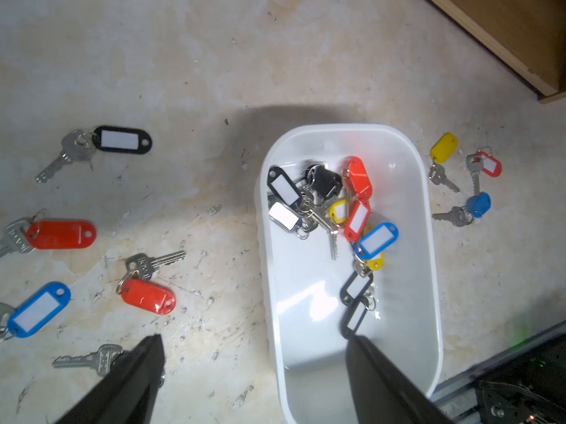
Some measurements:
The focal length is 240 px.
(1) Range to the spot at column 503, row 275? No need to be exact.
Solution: 36 centimetres
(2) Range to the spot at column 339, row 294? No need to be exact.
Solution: 27 centimetres
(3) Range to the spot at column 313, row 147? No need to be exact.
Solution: 23 centimetres
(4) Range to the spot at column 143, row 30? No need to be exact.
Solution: 21 centimetres
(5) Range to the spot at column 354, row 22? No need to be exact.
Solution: 29 centimetres
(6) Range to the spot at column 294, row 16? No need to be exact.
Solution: 27 centimetres
